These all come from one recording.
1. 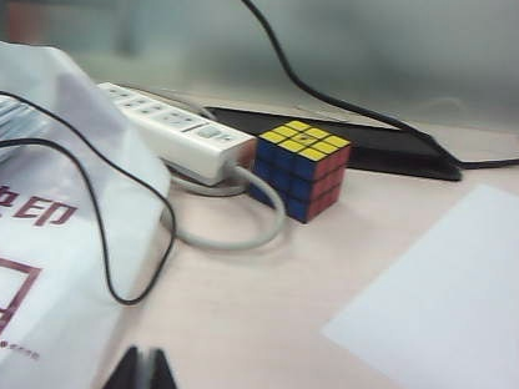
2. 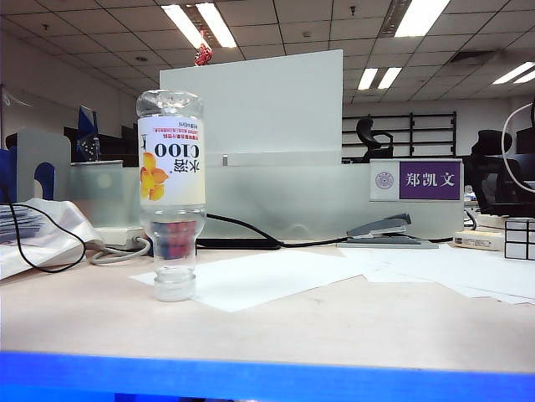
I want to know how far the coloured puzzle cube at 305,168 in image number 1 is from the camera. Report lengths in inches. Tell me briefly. The coloured puzzle cube at 305,168 in image number 1 sits about 17.4 in away.
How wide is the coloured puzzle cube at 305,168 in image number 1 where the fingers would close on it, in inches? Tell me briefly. Looks like 3.0 in.
